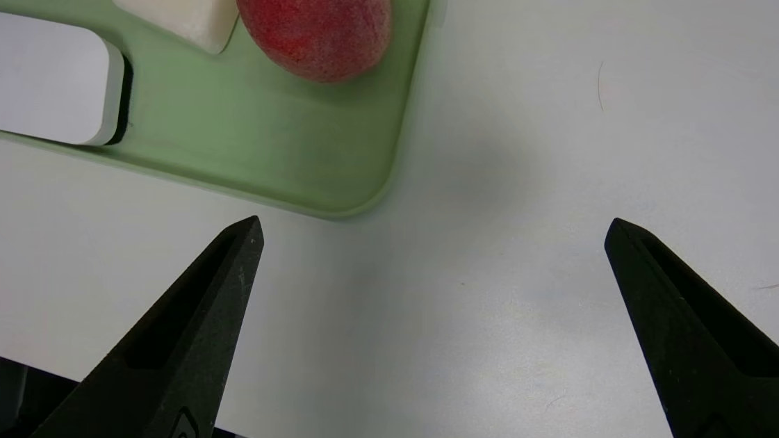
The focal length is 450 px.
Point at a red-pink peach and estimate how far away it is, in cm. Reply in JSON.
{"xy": [316, 31], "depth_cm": 18.1}
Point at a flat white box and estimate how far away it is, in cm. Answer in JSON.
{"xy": [22, 74], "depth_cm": 23.4}
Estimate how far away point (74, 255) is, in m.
0.276
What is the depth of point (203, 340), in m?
0.082
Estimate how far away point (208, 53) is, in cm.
25.0
